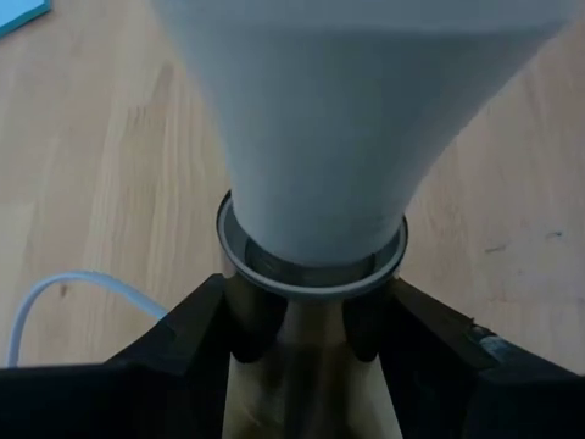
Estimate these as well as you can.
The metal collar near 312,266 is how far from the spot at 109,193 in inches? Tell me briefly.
Looks like 8.1 inches.
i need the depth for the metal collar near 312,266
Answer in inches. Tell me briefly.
About 2.7 inches from the camera.
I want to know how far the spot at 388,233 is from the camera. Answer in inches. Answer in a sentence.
The camera is 2.8 inches from the spot at 388,233.
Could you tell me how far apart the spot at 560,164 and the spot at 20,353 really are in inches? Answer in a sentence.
It comes to 12.0 inches.
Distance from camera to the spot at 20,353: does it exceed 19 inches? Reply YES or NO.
NO
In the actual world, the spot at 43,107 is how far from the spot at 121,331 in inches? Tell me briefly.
Roughly 6.7 inches in a straight line.
